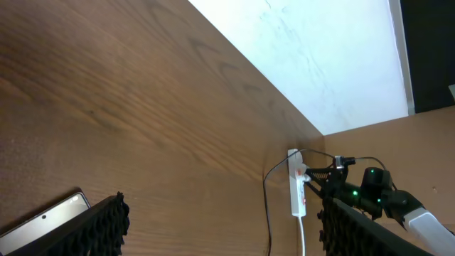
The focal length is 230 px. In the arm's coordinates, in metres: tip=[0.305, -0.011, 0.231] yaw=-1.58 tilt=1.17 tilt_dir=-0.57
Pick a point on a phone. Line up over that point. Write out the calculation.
Phone: pixel (47, 220)
Where the gripper would land: (39, 222)
Offset right in the picture: about 0.006 m
Offset up in the picture: about 0.002 m
Picture right, in the arm's axes = (cos(yaw), sin(yaw)) = (cos(-1.58), sin(-1.58)) = (-0.009, -1.000)
Picture up, in the arm's axes = (-sin(yaw), cos(yaw)) = (1.000, -0.009)
Move = offset right * picture right + offset up * picture up = 0.006 * (-0.009, -1.000) + 0.002 * (1.000, -0.009) = (0.002, -0.006) m
New position = tip + move = (0.305, -0.011) + (0.002, -0.006) = (0.307, -0.017) m
Distance to move = sqrt(0.002^2 + (-0.006)^2) = 0.006 m
Lined up before the move (within 0.02 m)? 0.006 < 0.02, so yes
